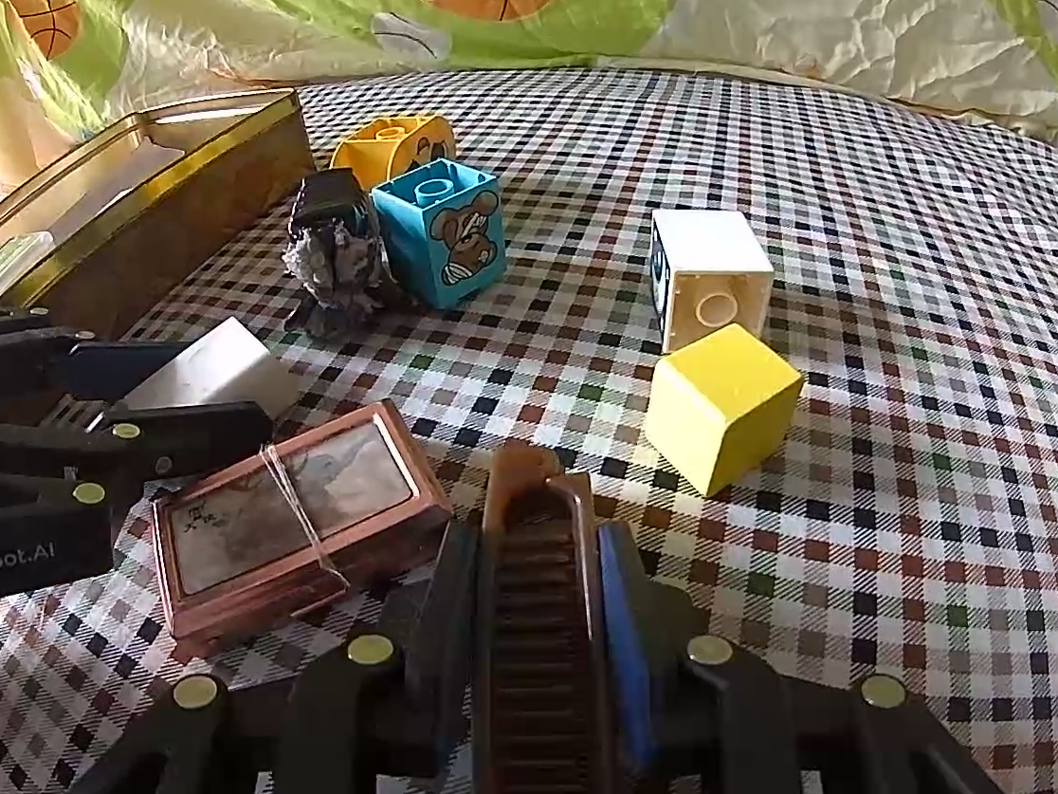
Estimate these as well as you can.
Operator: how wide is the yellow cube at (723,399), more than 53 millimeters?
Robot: No.
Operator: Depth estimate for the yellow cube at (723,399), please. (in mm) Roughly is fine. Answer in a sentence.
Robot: The range from the camera to the yellow cube at (723,399) is 125 millimeters.
